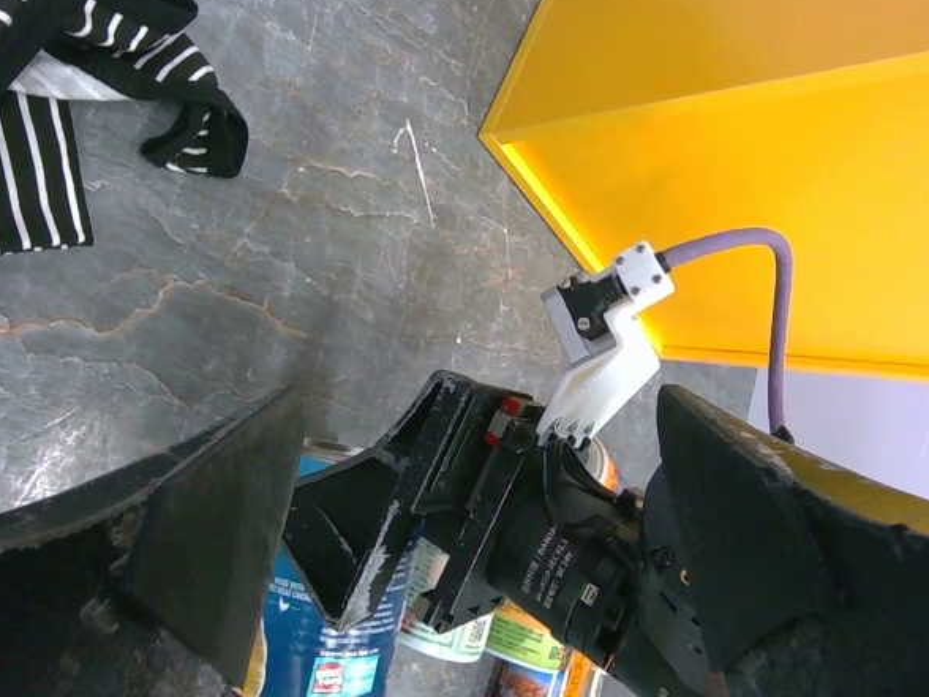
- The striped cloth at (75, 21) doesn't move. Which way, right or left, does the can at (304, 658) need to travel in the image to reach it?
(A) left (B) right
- (A) left
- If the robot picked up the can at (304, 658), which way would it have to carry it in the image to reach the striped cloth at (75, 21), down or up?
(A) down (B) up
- (B) up
